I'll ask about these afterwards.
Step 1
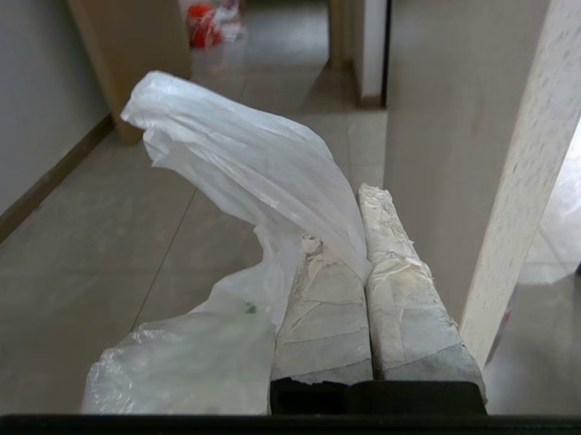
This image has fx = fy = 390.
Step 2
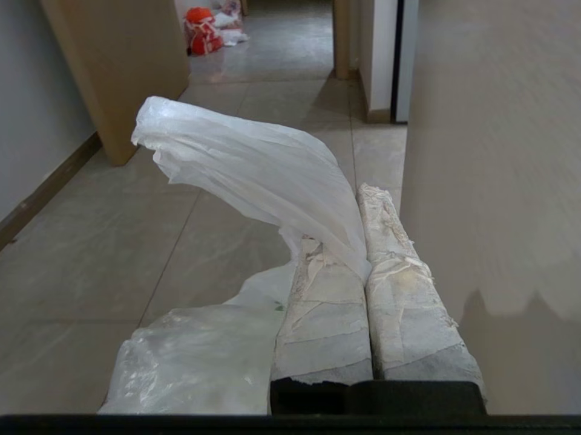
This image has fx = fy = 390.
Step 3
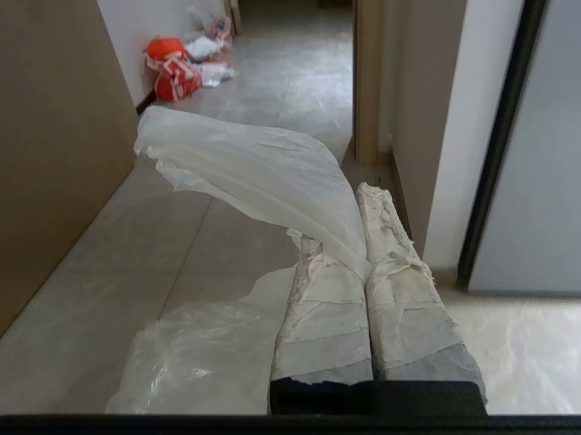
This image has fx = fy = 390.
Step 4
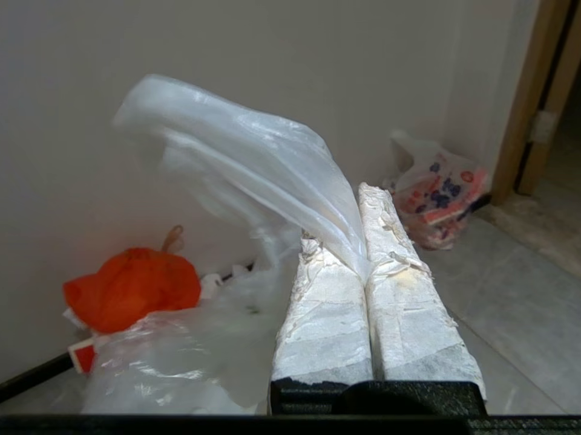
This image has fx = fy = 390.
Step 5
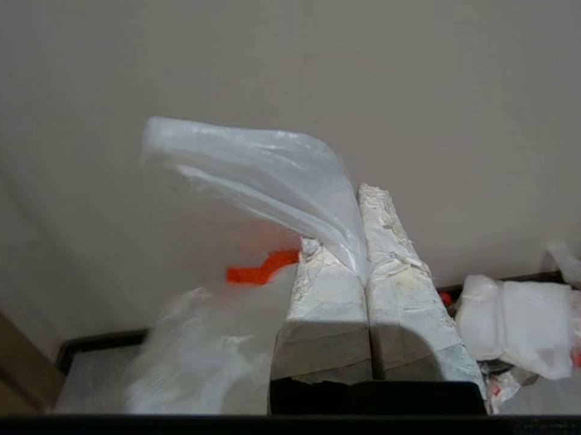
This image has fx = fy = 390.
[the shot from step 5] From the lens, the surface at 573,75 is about 62 centimetres away.
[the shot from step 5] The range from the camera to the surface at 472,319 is 81 centimetres.
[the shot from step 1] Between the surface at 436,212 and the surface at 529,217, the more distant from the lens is the surface at 436,212.
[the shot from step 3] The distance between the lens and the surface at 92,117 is 144 centimetres.
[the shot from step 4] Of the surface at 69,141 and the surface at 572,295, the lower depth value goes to the surface at 69,141.
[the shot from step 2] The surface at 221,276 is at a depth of 118 centimetres.
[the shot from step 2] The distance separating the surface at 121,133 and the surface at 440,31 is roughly 160 centimetres.
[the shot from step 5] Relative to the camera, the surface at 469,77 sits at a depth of 61 centimetres.
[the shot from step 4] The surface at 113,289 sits 75 centimetres from the camera.
